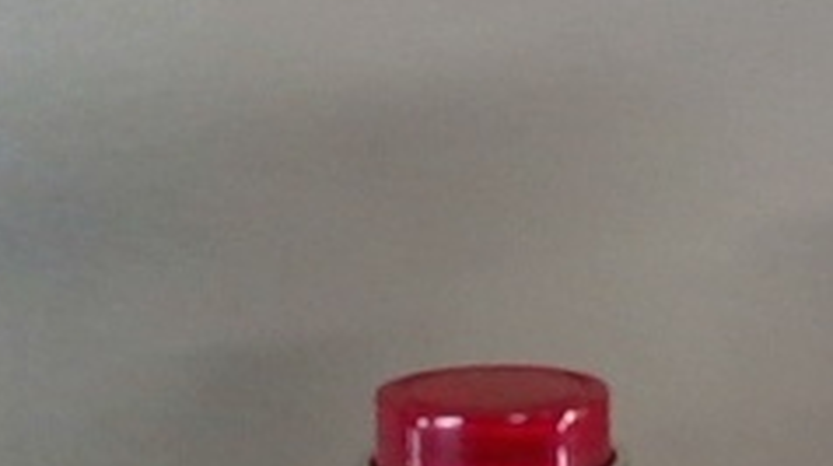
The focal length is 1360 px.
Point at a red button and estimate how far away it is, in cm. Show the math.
Pixel: (460, 429)
Edges: (379, 430), (607, 430)
Span in the image = 607 - 379 = 228 px
Real span: about 2.2 cm
Distance from the camera = focal length * real span / span in the image = 1360 * 2.2 / 228 = 13.1 cm
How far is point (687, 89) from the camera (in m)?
0.21
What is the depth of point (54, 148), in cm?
20.8
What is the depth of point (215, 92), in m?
0.20
